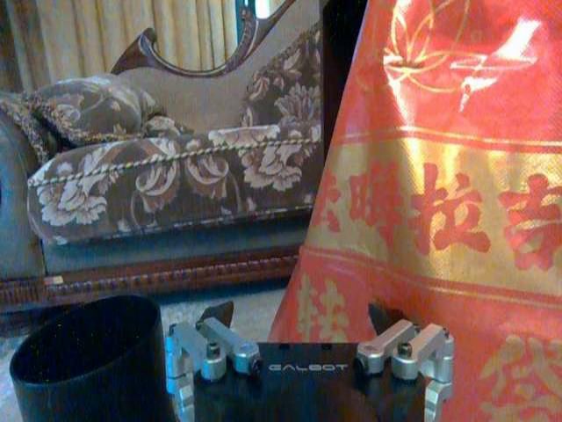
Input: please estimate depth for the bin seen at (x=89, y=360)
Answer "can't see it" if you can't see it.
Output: 0.585 meters
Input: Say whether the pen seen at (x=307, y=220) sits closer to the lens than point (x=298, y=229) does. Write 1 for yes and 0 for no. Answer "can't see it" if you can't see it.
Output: can't see it
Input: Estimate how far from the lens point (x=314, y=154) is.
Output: 0.920 meters
